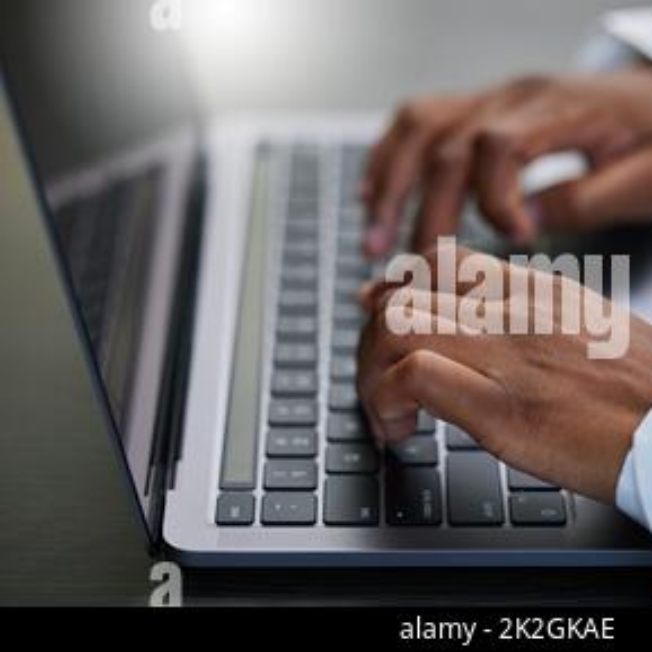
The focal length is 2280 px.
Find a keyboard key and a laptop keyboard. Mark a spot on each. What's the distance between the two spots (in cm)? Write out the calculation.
Keyboard key: pixel (472, 490), depth ~ 75.2 cm
Laptop keyboard: pixel (328, 402), depth ~ 78.9 cm
Gap in the image plane ~ 5.8 cm
Depth gap = 78.9 - 75.2 = 3.7 cm
Total distance = sqrt(gap in the image plane**2 + depth gap**2) = sqrt(5.8**2 + 3.7**2) = 6.9 cm
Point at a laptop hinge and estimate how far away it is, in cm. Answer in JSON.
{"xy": [179, 348], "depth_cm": 82.2}
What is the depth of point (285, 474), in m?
0.76
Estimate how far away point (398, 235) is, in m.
0.88
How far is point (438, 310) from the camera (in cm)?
77.3
